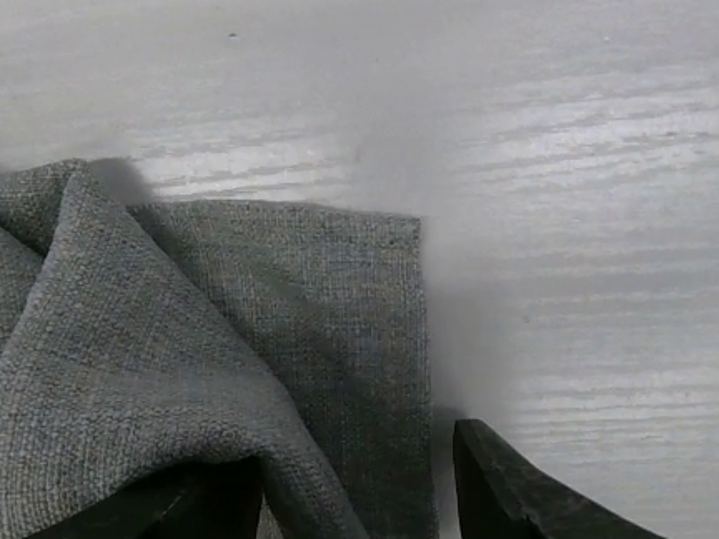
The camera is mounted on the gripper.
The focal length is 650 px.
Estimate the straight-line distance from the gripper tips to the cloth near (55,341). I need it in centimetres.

My estimate: 6.6 centimetres.

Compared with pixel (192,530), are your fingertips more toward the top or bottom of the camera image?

The fingertips are nearer the top of the camera image than pixel (192,530).

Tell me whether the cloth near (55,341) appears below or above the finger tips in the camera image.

The cloth near (55,341) appears above the finger tips in the camera image.

